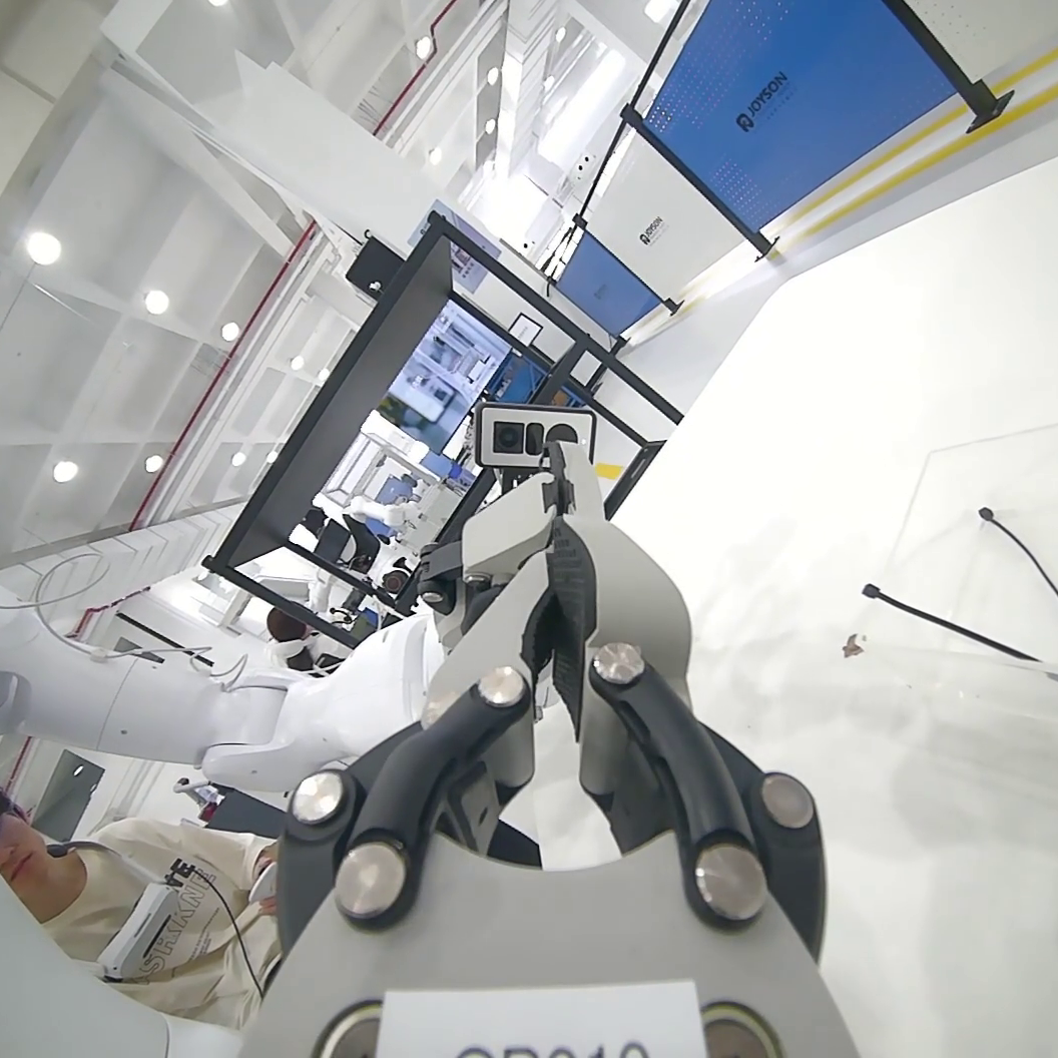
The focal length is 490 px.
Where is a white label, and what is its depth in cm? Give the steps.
Location: (615, 1019)
Edges: (382, 1019), (700, 1019)
Apparent size = 700 − 382 = 318 px
Physical size ≈ 3.2 cm
Distance from the camera = focal length × physical size / apparent size = 490 × 3.2 / 318 = 4.9 cm
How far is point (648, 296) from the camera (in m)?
2.60
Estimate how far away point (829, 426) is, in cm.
34.5
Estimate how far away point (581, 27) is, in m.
4.08
